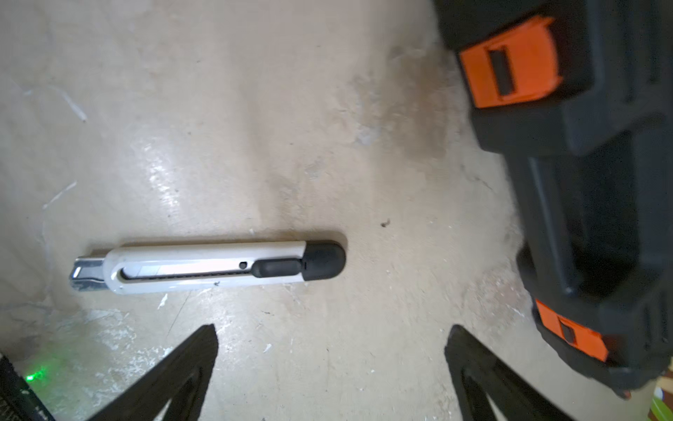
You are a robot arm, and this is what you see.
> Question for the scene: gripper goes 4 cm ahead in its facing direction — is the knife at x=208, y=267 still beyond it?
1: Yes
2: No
1
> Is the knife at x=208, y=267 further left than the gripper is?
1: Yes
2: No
1
